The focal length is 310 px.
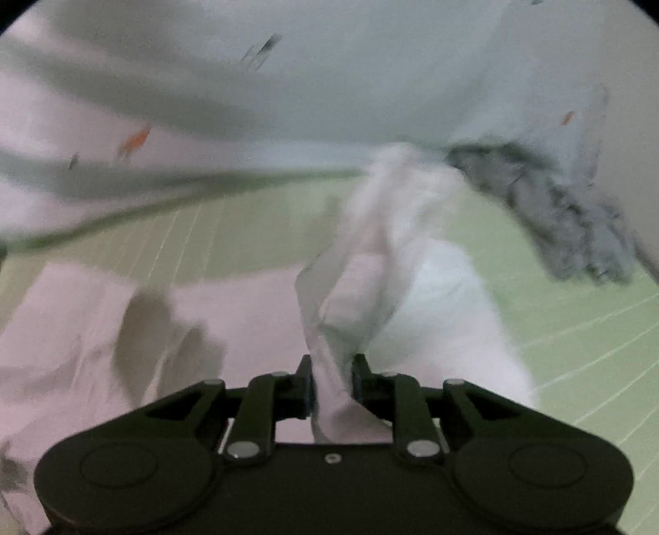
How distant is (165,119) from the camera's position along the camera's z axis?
14.78 inches

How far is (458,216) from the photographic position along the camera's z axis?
402mm

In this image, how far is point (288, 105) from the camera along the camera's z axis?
0.391 metres

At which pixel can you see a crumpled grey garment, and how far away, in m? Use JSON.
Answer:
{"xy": [568, 231], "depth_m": 0.349}

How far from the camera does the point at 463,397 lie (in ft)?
0.248

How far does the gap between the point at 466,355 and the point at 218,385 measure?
0.208 m

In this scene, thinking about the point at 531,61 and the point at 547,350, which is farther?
the point at 531,61

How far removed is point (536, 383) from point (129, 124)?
63.3 cm

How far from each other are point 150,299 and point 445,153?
52.7 centimetres

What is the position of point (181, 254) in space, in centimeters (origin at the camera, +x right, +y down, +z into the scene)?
(-19.5, -4.1, 34.5)

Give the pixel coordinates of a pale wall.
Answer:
(629,124)

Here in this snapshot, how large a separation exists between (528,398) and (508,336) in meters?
0.066

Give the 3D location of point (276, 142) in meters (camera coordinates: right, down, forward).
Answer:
(-0.097, -0.232, 0.444)

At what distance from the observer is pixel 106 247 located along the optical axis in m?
0.364

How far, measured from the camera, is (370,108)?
410 millimetres

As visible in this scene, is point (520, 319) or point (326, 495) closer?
point (326, 495)

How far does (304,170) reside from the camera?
477 millimetres

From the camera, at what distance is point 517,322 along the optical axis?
25.8 centimetres

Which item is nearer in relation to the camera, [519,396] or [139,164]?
[519,396]
